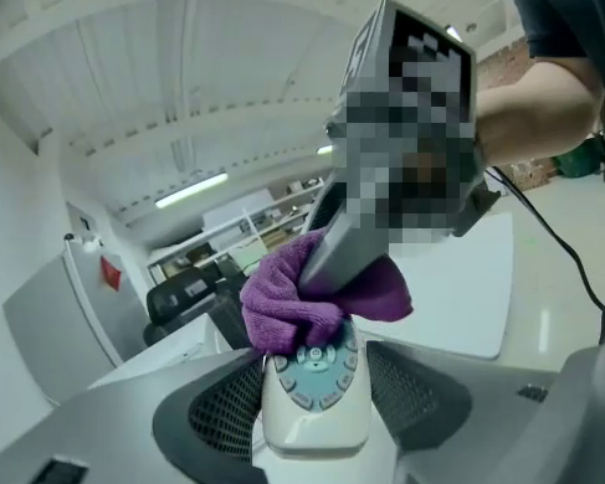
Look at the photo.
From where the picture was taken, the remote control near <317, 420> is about 0.058 m away.
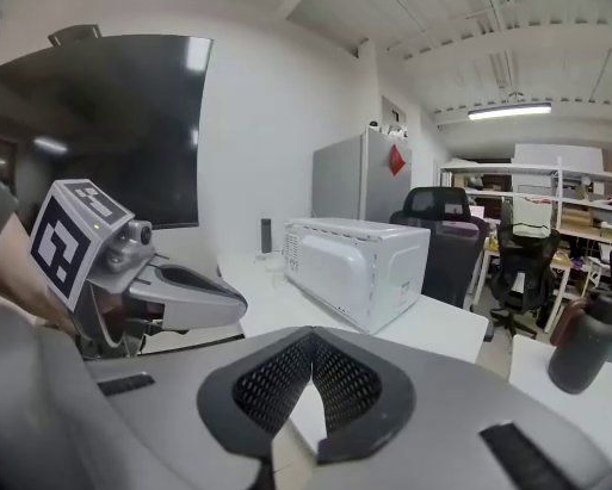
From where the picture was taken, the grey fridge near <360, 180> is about 0.932 m away.
